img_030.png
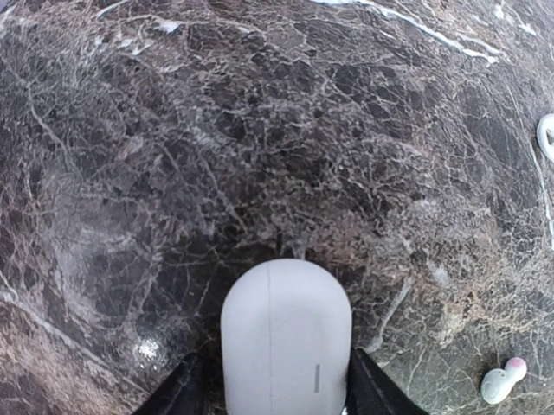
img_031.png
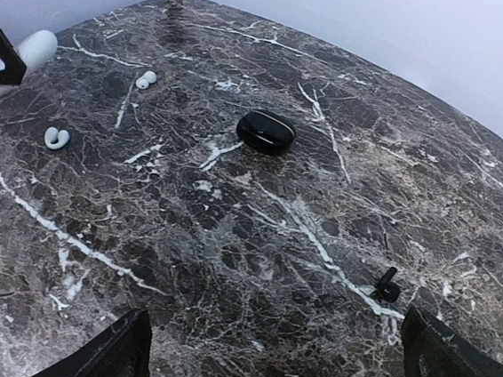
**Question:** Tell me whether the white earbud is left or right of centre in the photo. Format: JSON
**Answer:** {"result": "left"}

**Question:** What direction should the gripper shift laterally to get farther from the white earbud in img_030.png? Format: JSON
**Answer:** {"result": "left"}

